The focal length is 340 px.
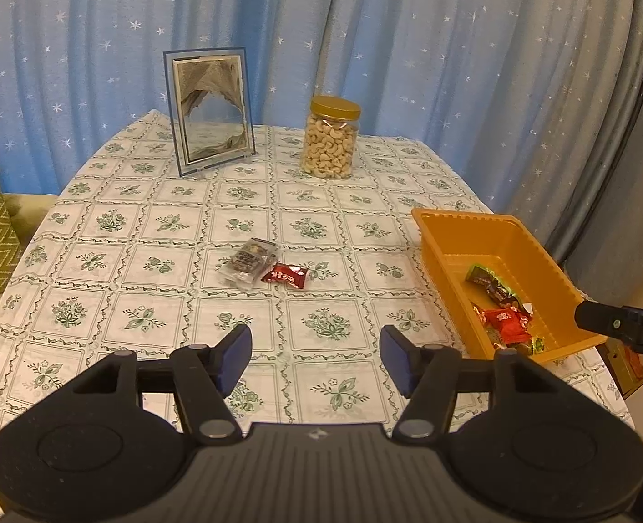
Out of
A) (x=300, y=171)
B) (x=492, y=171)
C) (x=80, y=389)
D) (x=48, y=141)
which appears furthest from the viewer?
(x=492, y=171)

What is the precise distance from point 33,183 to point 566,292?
1405 millimetres

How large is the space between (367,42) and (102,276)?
83.1cm

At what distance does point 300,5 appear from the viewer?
24.36 inches

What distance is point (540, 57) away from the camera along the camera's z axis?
2.417 feet

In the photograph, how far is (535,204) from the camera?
1227 millimetres

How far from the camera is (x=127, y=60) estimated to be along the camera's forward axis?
65.7 centimetres

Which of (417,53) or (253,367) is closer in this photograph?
(253,367)

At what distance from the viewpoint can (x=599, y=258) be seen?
1026mm

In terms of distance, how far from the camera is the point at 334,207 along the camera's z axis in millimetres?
551

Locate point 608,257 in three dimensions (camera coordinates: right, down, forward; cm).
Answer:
(114.2, -0.3, 99.6)

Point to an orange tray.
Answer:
(435, 234)

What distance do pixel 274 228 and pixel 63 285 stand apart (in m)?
0.30

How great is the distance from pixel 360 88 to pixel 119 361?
0.95 metres

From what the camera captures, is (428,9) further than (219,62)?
Yes

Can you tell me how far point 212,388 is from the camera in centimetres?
7.6

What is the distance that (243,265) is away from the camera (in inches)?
15.48

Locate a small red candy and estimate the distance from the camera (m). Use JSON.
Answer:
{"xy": [286, 275], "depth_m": 0.403}

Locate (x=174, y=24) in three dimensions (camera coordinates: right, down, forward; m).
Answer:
(-0.359, -0.575, 0.626)
